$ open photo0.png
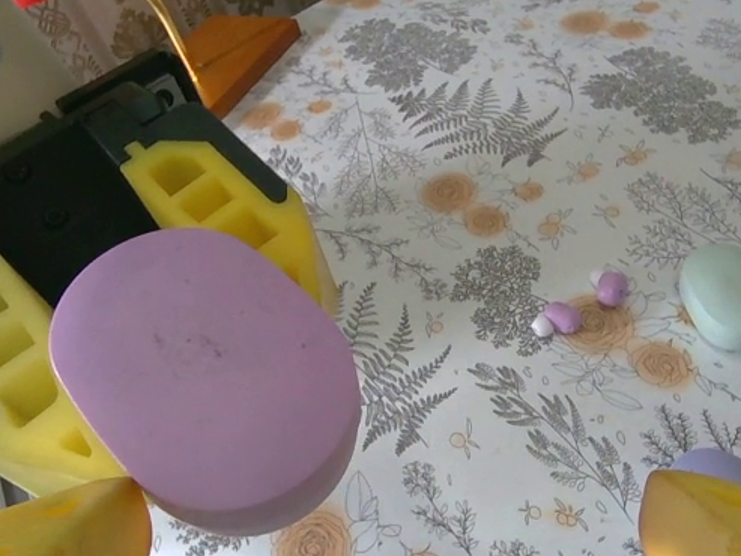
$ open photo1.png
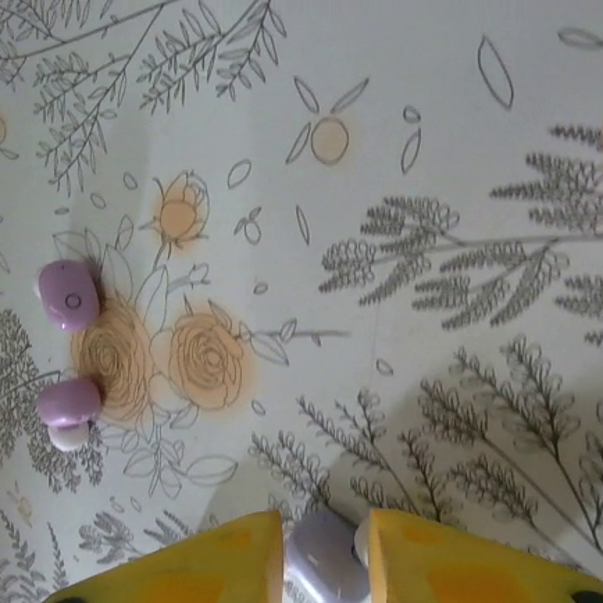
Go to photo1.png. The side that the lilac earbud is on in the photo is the left.
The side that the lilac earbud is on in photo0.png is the right.
